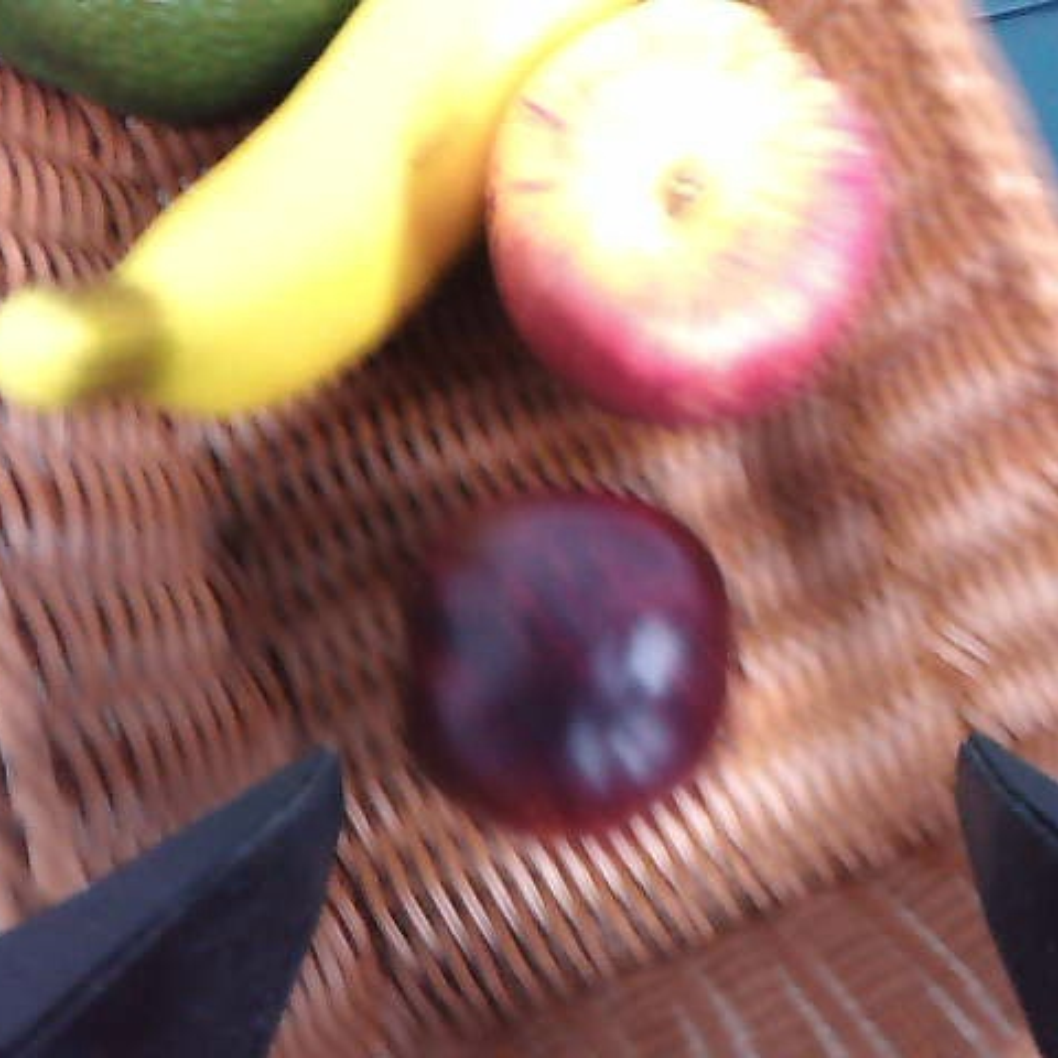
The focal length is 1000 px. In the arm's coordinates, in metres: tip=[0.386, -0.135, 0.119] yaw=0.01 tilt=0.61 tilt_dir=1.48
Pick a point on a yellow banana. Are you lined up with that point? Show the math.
Yellow banana: at (287, 263)
Where the gripper would land if lowered straight down: (647, 774)
Gap right in the picture ≈ -0.058 m
Gap up in the picture ≈ 0.081 m
Picture right, in the arm's axes = (cos(yaw), sin(yaw)) = (cos(0.01), sin(0.01)) = (1.000, 0.010)
Picture up, in the arm's axes = (-sin(yaw), cos(yaw)) = (-0.010, 1.000)
Move = gap right × picture right + gap up × picture up = -0.058 × (1.000, 0.010) + 0.081 × (-0.010, 1.000) = (-0.059, 0.080) m
Target = tip + move = (0.386, -0.135) + (-0.059, 0.080) = (0.327, -0.055) m
Length of the move = √((-0.059)² + 0.080²) = 0.099 m
Lined up (within 0.02 m)? 0.099 ≥ 0.02, so no
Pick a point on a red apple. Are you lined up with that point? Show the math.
Red apple: at (688, 197)
Where the gripper would land if lowered straight down: (647, 774)
Gap right in the picture ≈ 0.006 m
Gap up in the picture ≈ 0.089 m
Picture right, in the arm's axes = (cos(yaw), sin(yaw)) = (cos(0.01), sin(0.01)) = (1.000, 0.010)
Picture up, in the arm's axes = (-sin(yaw), cos(yaw)) = (-0.010, 1.000)
Move = gap right × picture right + gap up × picture up = 0.006 × (1.000, 0.010) + 0.089 × (-0.010, 1.000) = (0.005, 0.089) m
Target = tip + move = (0.386, -0.135) + (0.005, 0.089) = (0.391, -0.046) m
Length of the move = √(0.005² + 0.089²) = 0.089 m
Lined up (within 0.02 m)? 0.089 ≥ 0.02, so no
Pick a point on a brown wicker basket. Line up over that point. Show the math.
Brown wicker basket: at (973, 534)
Where the gripper would land if lowered straight down: (647, 774)
Gap right in the picture ≈ 0.066 m
Gap up in the picture ≈ 0.046 m
Picture right, in the arm's axes = (cos(yaw), sin(yaw)) = (cos(0.01), sin(0.01)) = (1.000, 0.010)
Picture up, in the arm's axes = (-sin(yaw), cos(yaw)) = (-0.010, 1.000)
Move = gap right × picture right + gap up × picture up = 0.066 × (1.000, 0.010) + 0.046 × (-0.010, 1.000) = (0.066, 0.047) m
Target = tip + move = (0.386, -0.135) + (0.066, 0.047) = (0.452, -0.088) m
Length of the move = √(0.066² + 0.047²) = 0.081 m
Already lined up (within 0.02 m)? 0.081 ≥ 0.02, so no
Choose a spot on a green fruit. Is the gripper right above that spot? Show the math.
Green fruit: at (175, 60)
Where the gripper would land if lowered straight down: (647, 774)
Gap right in the picture ≈ -0.086 m
Gap up in the picture ≈ 0.128 m
Picture right, in the arm's axes = (cos(yaw), sin(yaw)) = (cos(0.01), sin(0.01)) = (1.000, 0.010)
Picture up, in the arm's axes = (-sin(yaw), cos(yaw)) = (-0.010, 1.000)
Move = gap right × picture right + gap up × picture up = -0.086 × (1.000, 0.010) + 0.128 × (-0.010, 1.000) = (-0.087, 0.127) m
Target = tip + move = (0.386, -0.135) + (-0.087, 0.127) = (0.299, -0.008) m
Length of the move = √((-0.087)² + 0.127²) = 0.154 m
Lined up (within 0.02 m)? 0.154 ≥ 0.02, so no
